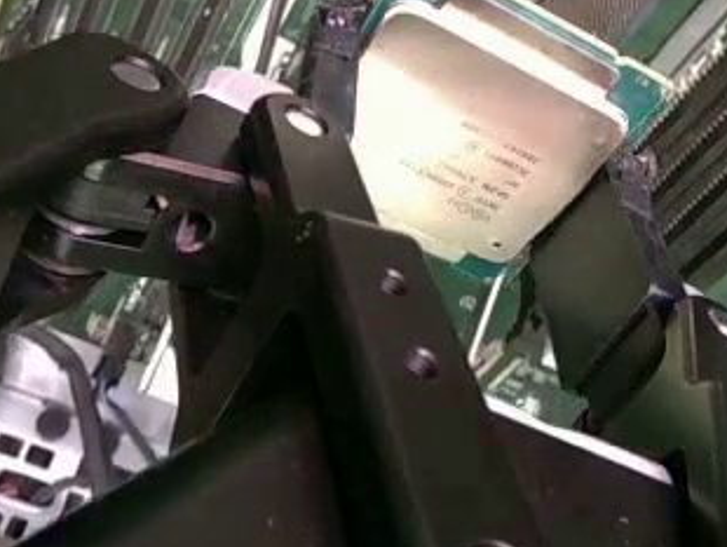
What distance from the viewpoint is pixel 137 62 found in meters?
0.11

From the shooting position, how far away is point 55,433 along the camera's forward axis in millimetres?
306

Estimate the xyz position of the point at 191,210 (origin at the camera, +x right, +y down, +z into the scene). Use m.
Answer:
(-0.020, -0.007, 0.107)

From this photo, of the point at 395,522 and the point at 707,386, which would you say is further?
the point at 707,386

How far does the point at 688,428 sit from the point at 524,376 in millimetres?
147

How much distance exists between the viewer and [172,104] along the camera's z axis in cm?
10.8

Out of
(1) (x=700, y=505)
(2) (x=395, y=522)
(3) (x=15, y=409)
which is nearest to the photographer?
(2) (x=395, y=522)

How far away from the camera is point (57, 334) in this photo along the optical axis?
0.25 metres

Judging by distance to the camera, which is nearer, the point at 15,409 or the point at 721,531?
the point at 721,531

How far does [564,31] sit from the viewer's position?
14.2 cm

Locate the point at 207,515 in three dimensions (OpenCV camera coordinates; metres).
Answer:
(-0.011, 0.017, 0.068)

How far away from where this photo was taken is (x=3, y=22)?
0.15 metres

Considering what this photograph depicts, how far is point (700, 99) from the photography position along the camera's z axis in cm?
17.7

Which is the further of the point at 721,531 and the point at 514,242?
the point at 514,242

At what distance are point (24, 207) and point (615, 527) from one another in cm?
6.4

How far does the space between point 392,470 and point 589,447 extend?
0.03m

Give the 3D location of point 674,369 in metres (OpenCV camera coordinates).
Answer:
(0.039, 0.012, 0.116)

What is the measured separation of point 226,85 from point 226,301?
1.18 inches

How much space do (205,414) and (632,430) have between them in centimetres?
5.2

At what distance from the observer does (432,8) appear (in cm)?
13.8

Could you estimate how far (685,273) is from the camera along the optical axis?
21.3 cm

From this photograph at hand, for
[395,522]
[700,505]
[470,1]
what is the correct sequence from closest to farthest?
[395,522] → [700,505] → [470,1]
